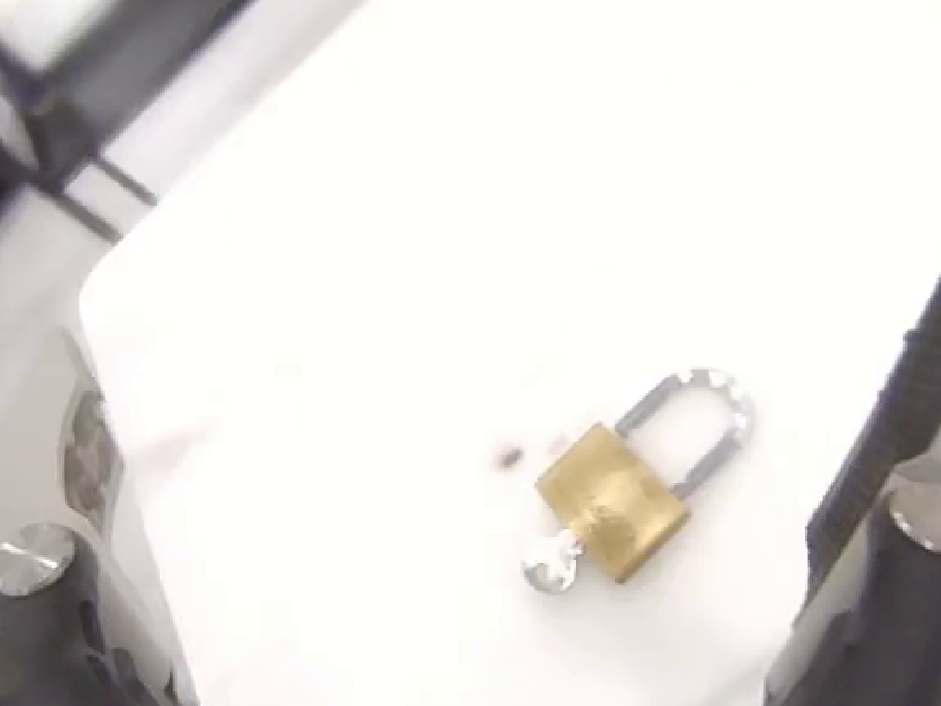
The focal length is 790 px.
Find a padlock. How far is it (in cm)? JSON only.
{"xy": [616, 506], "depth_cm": 26.3}
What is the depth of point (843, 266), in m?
0.277
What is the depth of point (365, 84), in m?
0.478
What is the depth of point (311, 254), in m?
0.421
